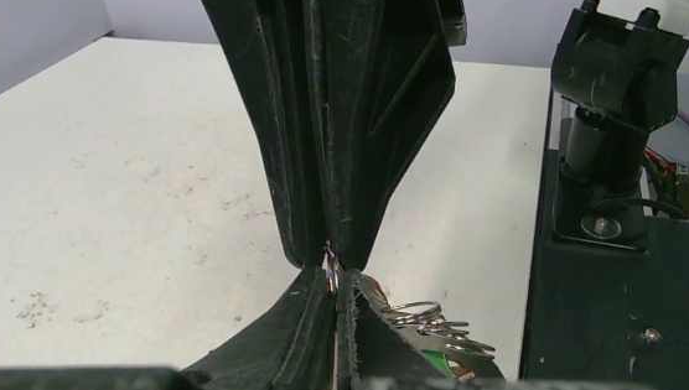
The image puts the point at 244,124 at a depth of 24.2 inches.
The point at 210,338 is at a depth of 14.5 inches.
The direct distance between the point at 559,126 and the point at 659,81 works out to 7.2 inches.
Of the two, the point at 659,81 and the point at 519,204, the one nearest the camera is the point at 659,81.
